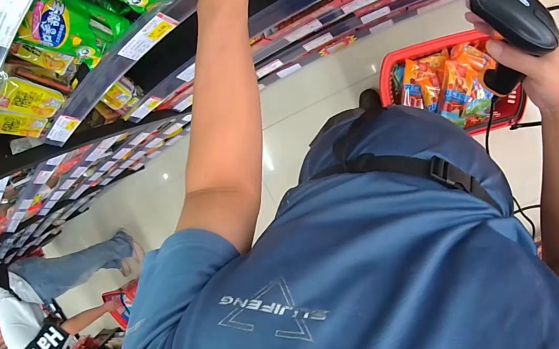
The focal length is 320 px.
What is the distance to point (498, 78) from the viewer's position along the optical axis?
0.957ft

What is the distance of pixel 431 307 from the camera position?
0.191 metres

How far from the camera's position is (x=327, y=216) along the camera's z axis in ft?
0.920

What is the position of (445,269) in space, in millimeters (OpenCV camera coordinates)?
(127, 75, 217)

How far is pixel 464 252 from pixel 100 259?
1.903 metres

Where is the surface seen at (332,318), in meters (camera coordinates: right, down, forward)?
(0.032, 0.093, 0.190)

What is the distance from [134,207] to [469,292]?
229.1cm

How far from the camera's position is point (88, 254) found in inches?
59.30

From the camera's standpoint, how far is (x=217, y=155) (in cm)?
32.7

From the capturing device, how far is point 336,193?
31.4 cm

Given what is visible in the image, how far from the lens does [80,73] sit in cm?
44.6

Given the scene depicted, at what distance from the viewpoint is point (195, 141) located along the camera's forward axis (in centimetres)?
33.6

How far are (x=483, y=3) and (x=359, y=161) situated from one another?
0.216m

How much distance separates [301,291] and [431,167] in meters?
0.193

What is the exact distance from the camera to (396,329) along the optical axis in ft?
0.585

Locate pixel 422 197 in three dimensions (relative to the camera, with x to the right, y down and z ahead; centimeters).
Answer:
(13.1, 2.1, 27.6)
